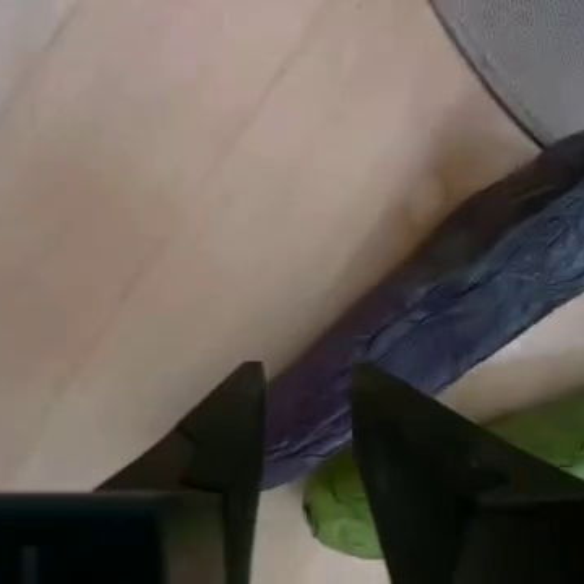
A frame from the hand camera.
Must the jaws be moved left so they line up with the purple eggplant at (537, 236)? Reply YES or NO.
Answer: NO.
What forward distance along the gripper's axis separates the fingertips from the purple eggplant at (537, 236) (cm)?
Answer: Approx. 2.8 cm.
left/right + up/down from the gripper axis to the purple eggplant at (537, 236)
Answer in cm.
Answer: Right 5.9 cm, up 2.6 cm.
